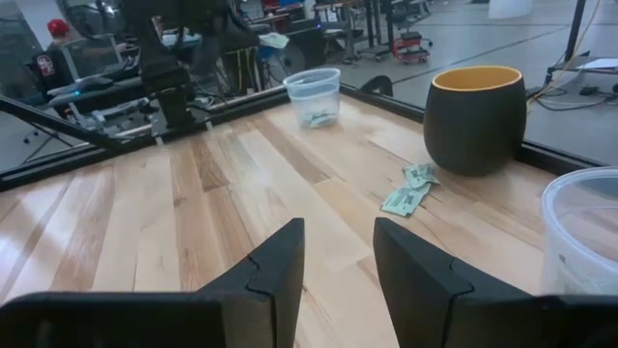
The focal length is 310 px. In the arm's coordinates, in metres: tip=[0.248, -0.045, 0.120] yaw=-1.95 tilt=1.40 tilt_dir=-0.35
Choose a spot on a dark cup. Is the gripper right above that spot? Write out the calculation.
Dark cup: pixel (475, 112)
Where the gripper would land: below the picture
Gap right in the picture ≈ 0.148 m
Gap up in the picture ≈ 0.216 m
Picture right, in the arm's axes = (cos(yaw), sin(yaw)) = (cos(-1.95), sin(-1.95)) = (-0.370, -0.929)
Picture up, in the arm's axes = (-sin(yaw), cos(yaw)) = (0.929, -0.370)
Move = gap right × picture right + gap up × picture up = 0.148 × (-0.370, -0.929) + 0.216 × (0.929, -0.370) = (0.146, -0.217) m
Target = tip + move = (0.248, -0.045) + (0.146, -0.217) = (0.394, -0.262) m
Distance to move = √(0.146² + (-0.217)²) = 0.262 m
Lined up (within 0.02 m)? 0.262 ≥ 0.02, so no
